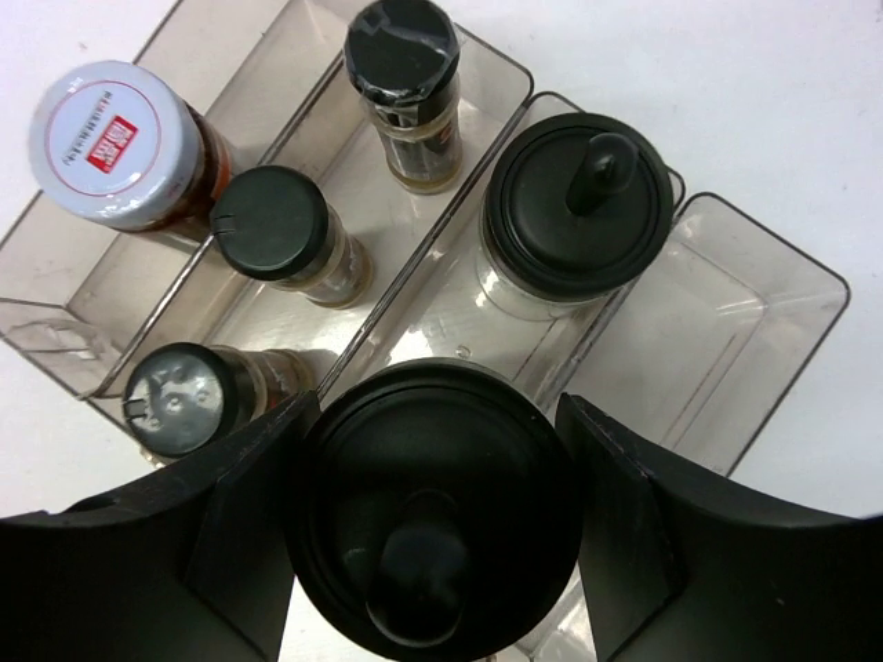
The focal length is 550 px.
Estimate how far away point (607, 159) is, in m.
0.137
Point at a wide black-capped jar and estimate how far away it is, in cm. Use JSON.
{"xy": [580, 207], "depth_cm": 16.5}
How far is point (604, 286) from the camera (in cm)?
17.5
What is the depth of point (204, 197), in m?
0.223
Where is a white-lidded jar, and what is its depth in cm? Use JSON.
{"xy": [115, 131], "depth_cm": 19.9}
